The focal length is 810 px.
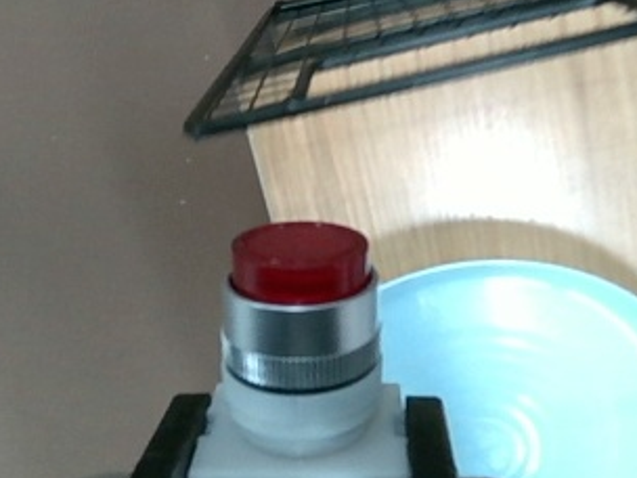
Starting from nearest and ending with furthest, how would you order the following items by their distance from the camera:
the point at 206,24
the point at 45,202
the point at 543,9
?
the point at 543,9, the point at 206,24, the point at 45,202

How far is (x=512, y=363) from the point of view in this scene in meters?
0.32

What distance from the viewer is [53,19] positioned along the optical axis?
1.422ft

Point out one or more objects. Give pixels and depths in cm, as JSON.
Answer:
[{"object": "red button", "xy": [298, 376], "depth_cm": 13.5}]

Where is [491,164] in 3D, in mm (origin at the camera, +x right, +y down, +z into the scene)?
(63, -27, 291)

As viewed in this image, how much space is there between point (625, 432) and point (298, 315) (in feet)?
0.79

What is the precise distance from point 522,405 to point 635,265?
0.07 meters

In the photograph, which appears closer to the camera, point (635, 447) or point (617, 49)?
point (617, 49)

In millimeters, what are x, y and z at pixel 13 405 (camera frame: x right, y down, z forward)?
(-188, 102, 522)

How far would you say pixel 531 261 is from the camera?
304 mm

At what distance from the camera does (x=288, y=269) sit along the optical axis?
133mm

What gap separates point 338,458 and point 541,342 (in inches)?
7.46

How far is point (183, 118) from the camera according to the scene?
0.45 metres

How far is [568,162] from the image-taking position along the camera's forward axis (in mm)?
290

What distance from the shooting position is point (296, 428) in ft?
0.45

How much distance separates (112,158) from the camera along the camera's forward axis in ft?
1.51

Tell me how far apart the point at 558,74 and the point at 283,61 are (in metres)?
0.10

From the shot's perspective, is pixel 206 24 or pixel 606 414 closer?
pixel 606 414
